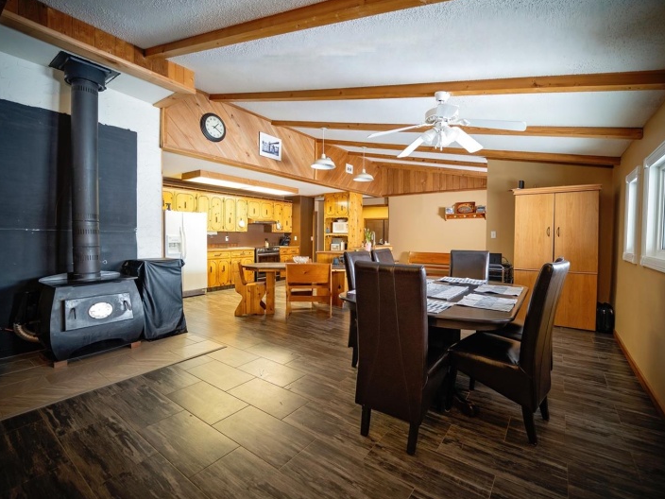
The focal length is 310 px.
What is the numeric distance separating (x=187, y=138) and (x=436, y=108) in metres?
3.06

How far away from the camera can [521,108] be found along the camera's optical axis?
3010 millimetres

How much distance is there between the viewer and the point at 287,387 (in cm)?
249

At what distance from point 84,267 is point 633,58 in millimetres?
4647

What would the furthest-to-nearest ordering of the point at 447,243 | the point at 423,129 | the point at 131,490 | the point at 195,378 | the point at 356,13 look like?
1. the point at 447,243
2. the point at 423,129
3. the point at 195,378
4. the point at 356,13
5. the point at 131,490

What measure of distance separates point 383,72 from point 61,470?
346 cm

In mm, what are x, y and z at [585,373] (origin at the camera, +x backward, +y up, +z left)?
(-2670, -1117, -2284)

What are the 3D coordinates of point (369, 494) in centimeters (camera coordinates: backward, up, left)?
(-145, -115, -18)

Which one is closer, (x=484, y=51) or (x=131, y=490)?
(x=131, y=490)

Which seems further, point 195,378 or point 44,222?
point 44,222

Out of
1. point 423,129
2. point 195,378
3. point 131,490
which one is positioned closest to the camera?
point 131,490

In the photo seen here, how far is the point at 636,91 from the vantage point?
224cm

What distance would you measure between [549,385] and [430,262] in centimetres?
555

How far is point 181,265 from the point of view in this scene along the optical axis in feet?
12.3

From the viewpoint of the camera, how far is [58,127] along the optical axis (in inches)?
126

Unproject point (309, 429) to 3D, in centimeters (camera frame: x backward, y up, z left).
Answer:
(-195, -112, 14)

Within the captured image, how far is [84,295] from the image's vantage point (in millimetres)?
2891

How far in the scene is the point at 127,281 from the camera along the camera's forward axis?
3209 millimetres

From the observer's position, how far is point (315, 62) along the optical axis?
9.06 feet

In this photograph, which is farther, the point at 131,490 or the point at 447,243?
the point at 447,243

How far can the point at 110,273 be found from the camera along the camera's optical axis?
10.9 feet

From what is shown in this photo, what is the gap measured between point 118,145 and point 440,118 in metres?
3.43

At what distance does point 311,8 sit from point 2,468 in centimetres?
314
